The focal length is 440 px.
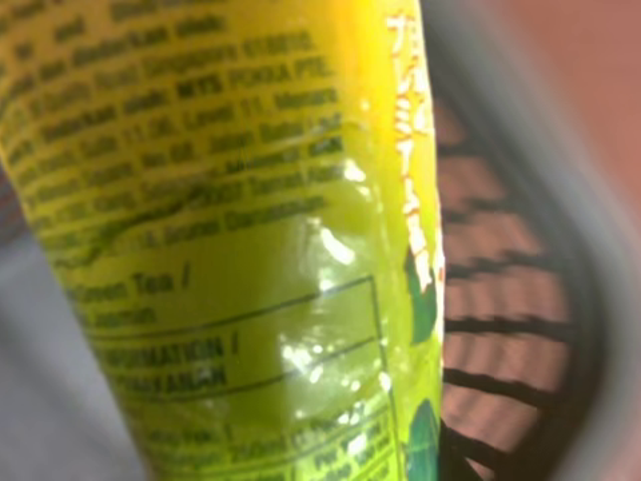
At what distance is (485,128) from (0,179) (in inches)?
10.42

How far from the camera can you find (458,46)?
0.180 metres

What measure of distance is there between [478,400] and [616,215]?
11.0 cm

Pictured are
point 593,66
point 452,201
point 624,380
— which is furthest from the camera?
point 593,66

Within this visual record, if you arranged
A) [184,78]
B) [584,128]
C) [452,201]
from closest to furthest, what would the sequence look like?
[184,78], [452,201], [584,128]

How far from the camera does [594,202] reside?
181mm

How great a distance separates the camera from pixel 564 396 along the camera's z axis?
18.6cm

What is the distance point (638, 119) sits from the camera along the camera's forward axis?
42.8 cm

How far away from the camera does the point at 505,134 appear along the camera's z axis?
190mm

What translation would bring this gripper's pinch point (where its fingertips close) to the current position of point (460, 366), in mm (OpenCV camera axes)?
(81, 39, 154)

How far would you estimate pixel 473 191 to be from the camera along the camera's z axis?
220mm

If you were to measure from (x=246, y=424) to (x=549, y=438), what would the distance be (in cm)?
16.9

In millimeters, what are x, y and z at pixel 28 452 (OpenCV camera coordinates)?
(-206, 150, 305)

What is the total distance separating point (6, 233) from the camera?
30.0 cm

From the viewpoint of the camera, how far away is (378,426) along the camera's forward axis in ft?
0.194

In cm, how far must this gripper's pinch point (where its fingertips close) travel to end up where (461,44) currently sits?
15.5

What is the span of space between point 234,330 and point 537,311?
0.205 metres

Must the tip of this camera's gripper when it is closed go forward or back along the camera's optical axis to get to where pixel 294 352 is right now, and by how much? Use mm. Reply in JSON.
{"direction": "back", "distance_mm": 41}

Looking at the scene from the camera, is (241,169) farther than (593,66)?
No

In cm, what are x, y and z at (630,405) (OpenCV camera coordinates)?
(12.1, 6.4, 16.6)

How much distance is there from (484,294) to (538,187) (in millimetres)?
79

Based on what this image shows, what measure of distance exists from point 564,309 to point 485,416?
0.209ft

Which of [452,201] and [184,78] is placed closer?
[184,78]

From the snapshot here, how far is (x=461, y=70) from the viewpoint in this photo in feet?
0.607

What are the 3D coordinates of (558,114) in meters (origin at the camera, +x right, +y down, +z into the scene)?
(0.272, -0.144, 0.489)

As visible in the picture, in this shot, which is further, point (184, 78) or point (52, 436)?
point (52, 436)

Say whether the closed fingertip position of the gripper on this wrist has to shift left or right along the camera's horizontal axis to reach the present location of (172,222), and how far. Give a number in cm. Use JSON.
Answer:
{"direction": "left", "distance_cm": 1.8}
